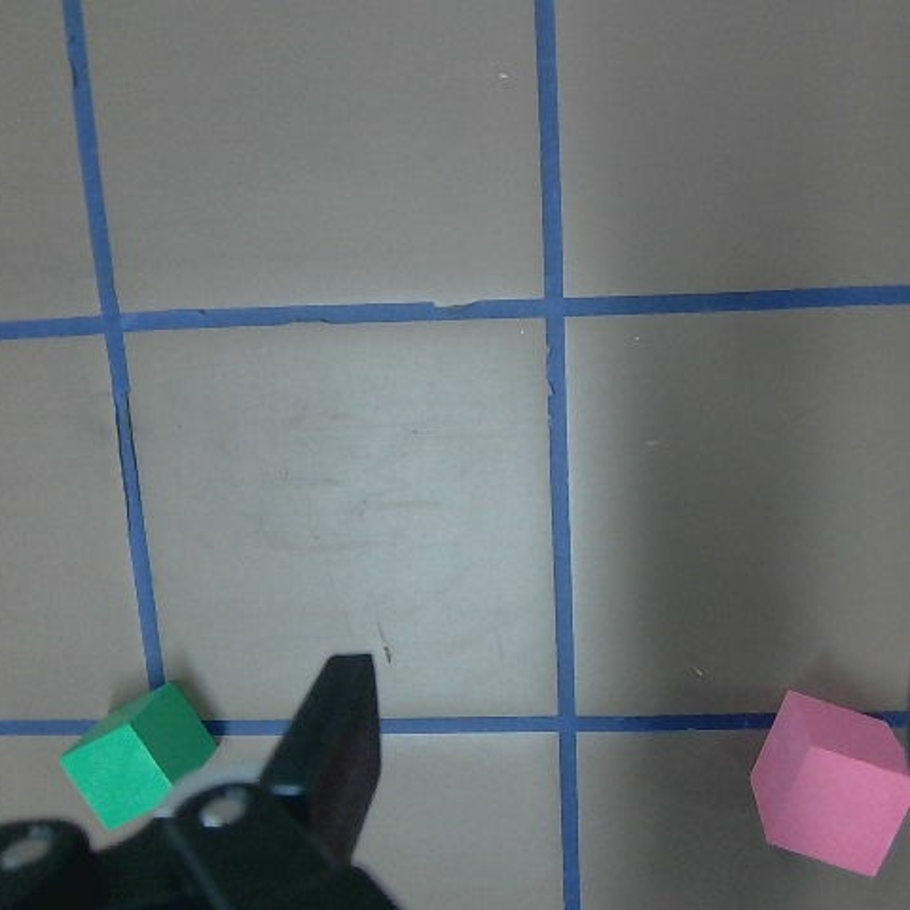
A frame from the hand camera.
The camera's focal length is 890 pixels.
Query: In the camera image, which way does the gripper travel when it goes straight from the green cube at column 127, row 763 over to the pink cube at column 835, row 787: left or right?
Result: Right.
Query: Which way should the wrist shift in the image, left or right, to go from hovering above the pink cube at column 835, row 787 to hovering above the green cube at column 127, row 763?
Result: Left.
